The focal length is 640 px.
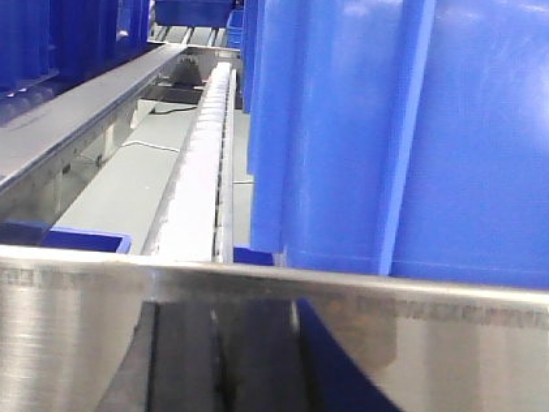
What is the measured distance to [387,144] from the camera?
0.194 m

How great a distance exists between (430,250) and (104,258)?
4.00 inches

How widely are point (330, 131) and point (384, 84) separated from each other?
0.021 meters

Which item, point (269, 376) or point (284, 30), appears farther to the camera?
point (284, 30)

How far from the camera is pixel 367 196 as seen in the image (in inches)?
7.97

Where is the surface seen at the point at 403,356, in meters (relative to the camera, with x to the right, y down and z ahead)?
(0.039, 0.046, 0.206)

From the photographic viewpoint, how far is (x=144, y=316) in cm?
10.2

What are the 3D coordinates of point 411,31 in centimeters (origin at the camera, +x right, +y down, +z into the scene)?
(3.8, -4.8, 18.0)

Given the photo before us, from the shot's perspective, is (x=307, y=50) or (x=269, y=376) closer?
(x=269, y=376)

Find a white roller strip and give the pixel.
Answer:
(200, 166)

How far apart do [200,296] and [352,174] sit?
60mm

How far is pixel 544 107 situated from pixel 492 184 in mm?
27

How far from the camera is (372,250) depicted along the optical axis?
20.6cm

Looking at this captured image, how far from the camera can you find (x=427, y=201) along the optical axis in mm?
203

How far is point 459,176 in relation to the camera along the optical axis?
7.91 inches

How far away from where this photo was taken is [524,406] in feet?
0.686

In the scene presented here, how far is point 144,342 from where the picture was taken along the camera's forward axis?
9.6 cm
